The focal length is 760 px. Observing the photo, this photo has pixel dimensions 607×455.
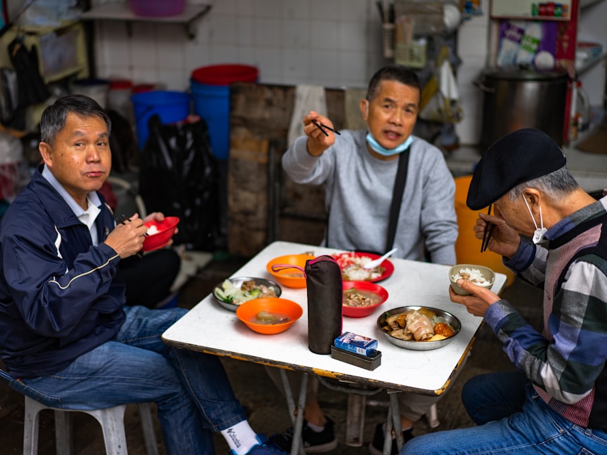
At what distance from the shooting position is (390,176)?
3534mm

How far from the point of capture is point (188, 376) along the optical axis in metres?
2.84

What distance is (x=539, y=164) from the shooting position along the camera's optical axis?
2.21m

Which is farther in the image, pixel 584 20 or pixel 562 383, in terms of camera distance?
pixel 584 20

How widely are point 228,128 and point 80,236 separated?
274 centimetres

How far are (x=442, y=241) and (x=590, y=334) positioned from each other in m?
1.37

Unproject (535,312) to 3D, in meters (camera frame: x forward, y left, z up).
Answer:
(4.62, -1.40, -0.51)

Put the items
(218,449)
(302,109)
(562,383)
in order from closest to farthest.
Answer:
(562,383), (218,449), (302,109)

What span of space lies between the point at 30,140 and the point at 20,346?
3387 mm

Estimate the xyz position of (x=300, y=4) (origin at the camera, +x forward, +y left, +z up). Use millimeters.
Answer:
(5781, 26, 1692)

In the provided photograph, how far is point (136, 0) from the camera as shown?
225 inches

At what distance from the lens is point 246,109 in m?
5.04

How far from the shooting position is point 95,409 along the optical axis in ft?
9.21

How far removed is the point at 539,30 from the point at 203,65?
260cm

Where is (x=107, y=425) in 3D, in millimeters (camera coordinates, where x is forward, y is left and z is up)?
(2824, 728, -735)

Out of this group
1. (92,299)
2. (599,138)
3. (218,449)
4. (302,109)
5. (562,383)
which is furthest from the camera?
(599,138)

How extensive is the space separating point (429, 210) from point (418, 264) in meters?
0.38

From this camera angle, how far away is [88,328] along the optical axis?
2.82 metres

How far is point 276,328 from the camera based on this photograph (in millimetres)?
2542

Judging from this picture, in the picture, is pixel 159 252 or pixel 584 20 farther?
pixel 584 20

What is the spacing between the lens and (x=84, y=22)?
6.14m

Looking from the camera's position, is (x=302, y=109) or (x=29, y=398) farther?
(x=302, y=109)

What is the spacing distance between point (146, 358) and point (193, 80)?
10.7 feet
